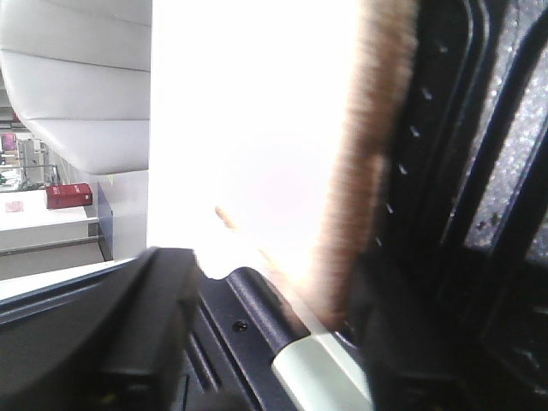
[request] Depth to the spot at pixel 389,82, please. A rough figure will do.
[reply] 12 centimeters
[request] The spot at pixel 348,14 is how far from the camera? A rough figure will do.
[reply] 12 centimeters
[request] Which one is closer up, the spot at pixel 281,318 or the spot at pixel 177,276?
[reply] the spot at pixel 177,276
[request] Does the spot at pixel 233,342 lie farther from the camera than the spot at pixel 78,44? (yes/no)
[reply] no
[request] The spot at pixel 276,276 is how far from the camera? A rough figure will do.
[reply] 15 centimeters
